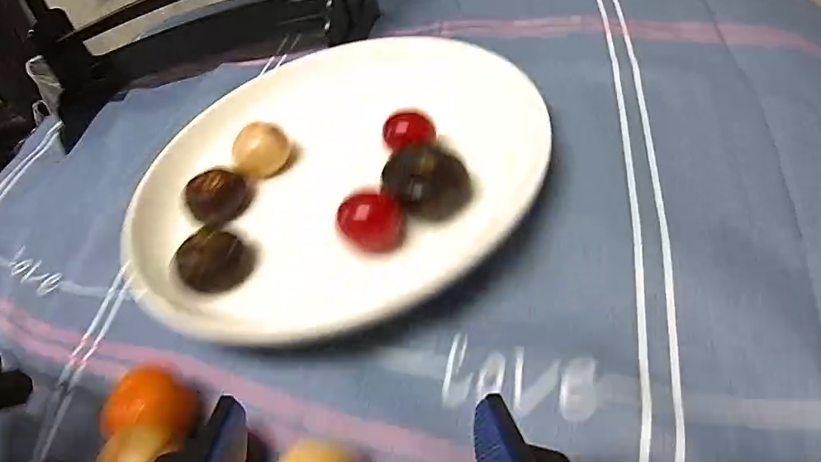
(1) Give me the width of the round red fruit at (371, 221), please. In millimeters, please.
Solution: ~32 mm
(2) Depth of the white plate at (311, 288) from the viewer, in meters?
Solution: ~0.254 m
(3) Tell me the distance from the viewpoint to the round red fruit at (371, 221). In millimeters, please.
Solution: ~238 mm
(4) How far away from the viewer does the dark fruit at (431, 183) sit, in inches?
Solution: ~9.6 in
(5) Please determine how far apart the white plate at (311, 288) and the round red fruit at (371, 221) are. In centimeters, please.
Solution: ~4.6 cm
